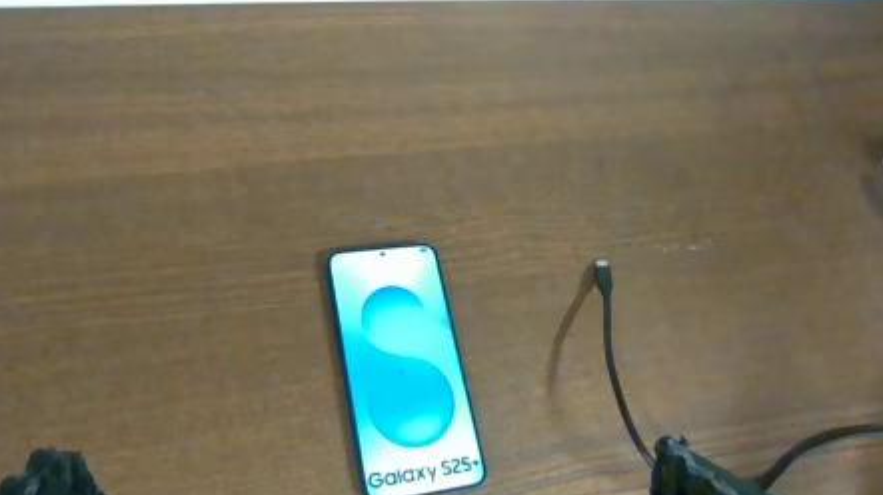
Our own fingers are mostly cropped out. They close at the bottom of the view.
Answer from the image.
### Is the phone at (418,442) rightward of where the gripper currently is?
Yes

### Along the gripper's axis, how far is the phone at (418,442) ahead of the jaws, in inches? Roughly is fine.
9 inches

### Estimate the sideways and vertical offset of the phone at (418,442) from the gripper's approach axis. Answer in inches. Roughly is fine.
1 inch right / 8 inches down

